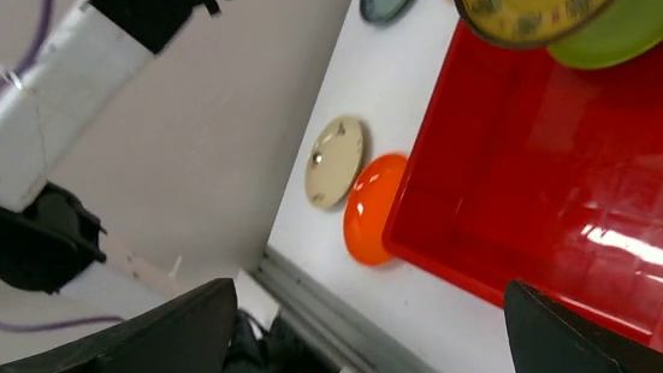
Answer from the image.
Along the gripper's pointing direction, the bin at (555, 196) lies ahead of the fingertips by 221 millimeters.
To grasp the bin at (555, 196), the jaws have to slide right.
